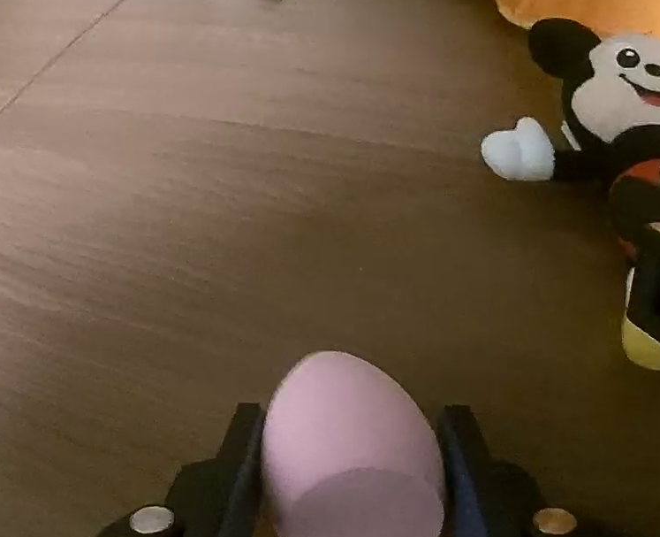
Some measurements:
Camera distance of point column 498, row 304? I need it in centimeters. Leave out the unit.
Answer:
16.1
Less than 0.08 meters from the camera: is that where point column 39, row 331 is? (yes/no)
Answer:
no
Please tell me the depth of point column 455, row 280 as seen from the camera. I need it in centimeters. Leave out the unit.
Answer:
16.7
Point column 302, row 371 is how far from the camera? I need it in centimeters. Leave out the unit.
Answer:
11.4
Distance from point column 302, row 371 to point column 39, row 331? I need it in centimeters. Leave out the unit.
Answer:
8.8
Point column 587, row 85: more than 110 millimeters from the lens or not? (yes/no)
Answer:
yes
